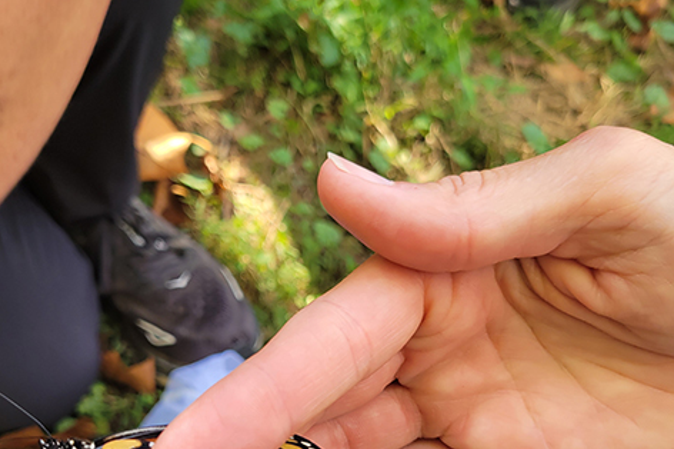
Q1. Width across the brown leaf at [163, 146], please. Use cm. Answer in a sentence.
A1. Edge to edge, the brown leaf at [163, 146] spans 6.4 cm.

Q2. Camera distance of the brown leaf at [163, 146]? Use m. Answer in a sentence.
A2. The brown leaf at [163, 146] sits 0.751 m from the camera.

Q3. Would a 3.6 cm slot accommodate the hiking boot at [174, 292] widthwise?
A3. no

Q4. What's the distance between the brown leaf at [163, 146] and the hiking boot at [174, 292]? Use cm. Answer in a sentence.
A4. From the brown leaf at [163, 146] to the hiking boot at [174, 292] it is 13.6 cm.

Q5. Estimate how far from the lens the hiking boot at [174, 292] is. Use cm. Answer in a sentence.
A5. The camera is separated from the hiking boot at [174, 292] by 70.1 cm.

